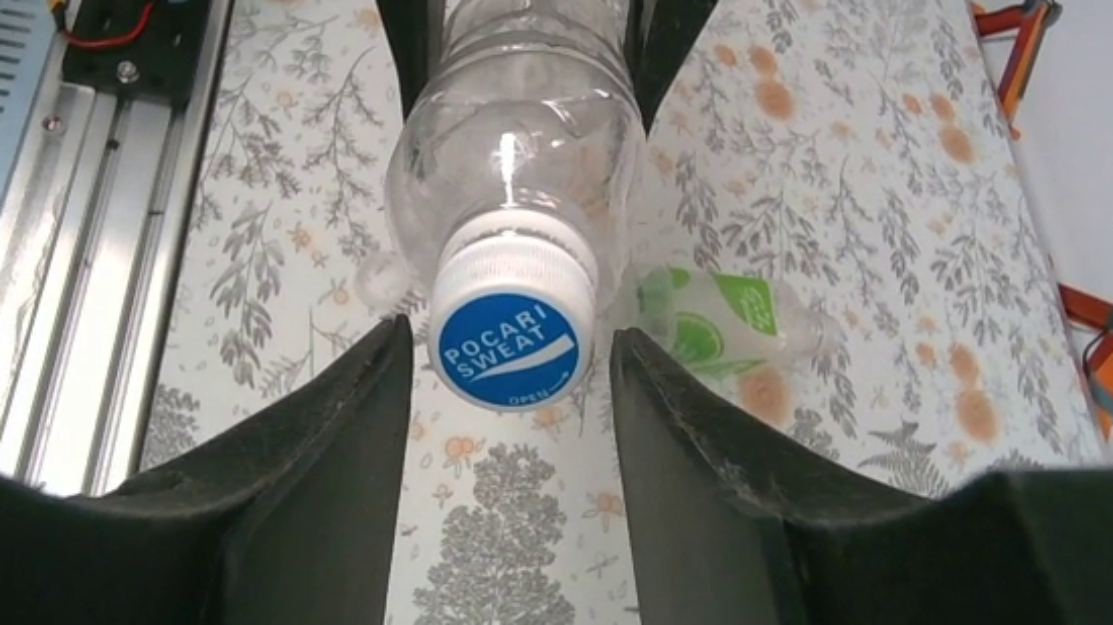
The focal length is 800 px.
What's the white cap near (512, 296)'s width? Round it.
The estimated width of the white cap near (512, 296) is 3 cm.
